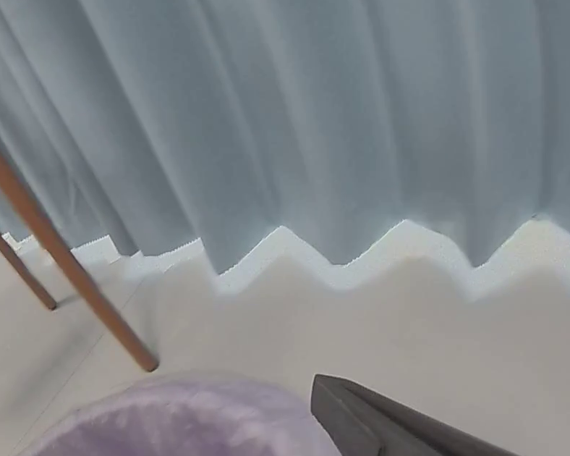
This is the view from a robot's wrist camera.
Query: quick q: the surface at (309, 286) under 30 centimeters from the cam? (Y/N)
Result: N
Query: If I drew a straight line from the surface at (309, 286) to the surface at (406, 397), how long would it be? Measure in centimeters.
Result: 22.0 centimeters
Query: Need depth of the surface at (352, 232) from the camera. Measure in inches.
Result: 22.0 inches
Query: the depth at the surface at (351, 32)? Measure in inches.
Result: 15.8 inches
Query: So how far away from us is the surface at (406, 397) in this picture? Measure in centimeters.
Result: 42.3 centimeters
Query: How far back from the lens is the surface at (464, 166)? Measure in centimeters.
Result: 46.8 centimeters
